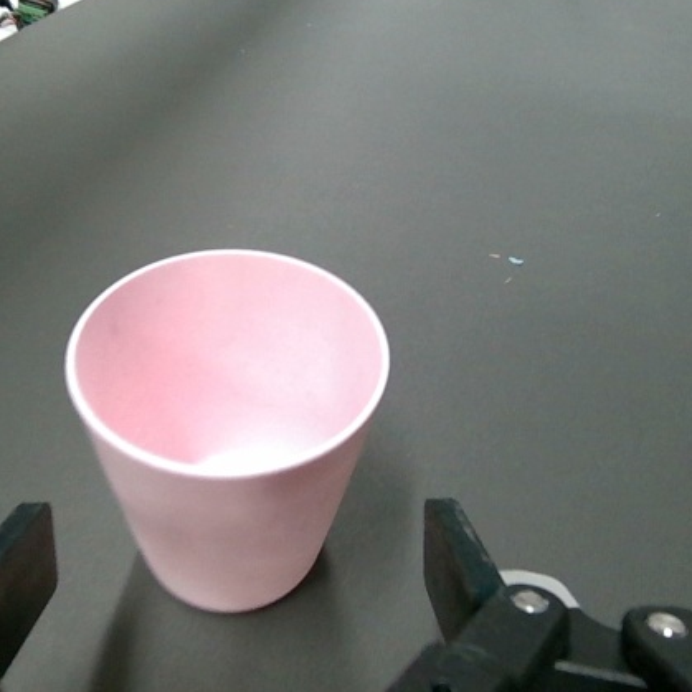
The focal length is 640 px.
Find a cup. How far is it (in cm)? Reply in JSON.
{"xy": [228, 369], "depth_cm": 19.4}
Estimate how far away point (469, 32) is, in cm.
63.7
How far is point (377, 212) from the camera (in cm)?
36.0
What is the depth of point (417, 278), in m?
0.31
